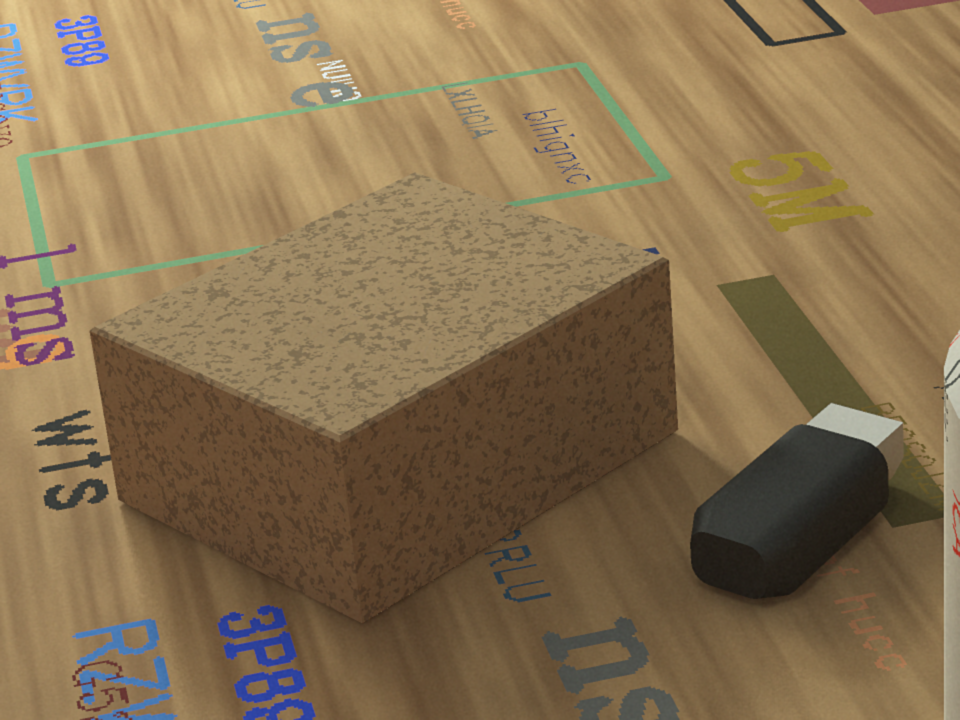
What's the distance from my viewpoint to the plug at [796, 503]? 48.0 centimeters.
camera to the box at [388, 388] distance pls 48.0 centimeters.
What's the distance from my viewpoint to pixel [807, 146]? 65.3 centimeters.
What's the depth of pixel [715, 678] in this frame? 46.1 centimeters.
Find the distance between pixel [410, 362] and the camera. 48.8 centimeters.
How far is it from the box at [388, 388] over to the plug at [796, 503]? 7.6 centimeters.
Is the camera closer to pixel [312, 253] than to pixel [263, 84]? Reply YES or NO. YES.
